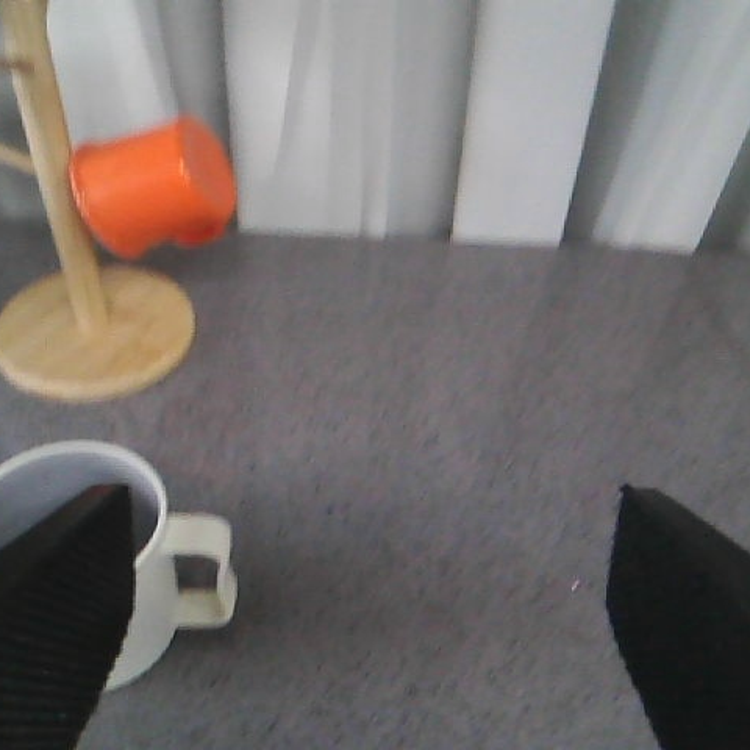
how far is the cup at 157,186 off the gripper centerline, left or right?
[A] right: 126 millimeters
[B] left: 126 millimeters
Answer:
B
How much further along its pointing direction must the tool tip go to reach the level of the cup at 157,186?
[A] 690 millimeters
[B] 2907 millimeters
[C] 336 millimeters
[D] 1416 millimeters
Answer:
C
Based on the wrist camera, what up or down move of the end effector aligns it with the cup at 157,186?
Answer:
Up: 9 millimeters
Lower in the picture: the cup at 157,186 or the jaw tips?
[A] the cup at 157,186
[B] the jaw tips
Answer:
B
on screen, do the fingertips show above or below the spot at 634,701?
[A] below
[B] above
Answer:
B
